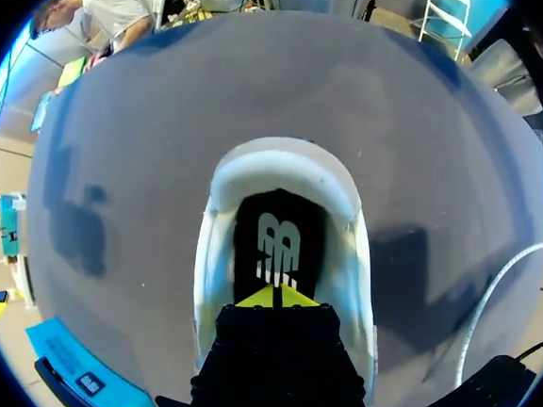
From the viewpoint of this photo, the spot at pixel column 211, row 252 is 9.2 centimetres away.
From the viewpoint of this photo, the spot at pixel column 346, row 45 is 17.8 centimetres away.
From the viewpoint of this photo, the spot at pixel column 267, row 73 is 18.4 centimetres away.
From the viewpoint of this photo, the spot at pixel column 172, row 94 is 19.5 centimetres away.
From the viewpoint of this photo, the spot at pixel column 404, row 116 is 16.5 centimetres away.
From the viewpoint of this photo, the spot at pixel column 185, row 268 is 17.6 centimetres away.
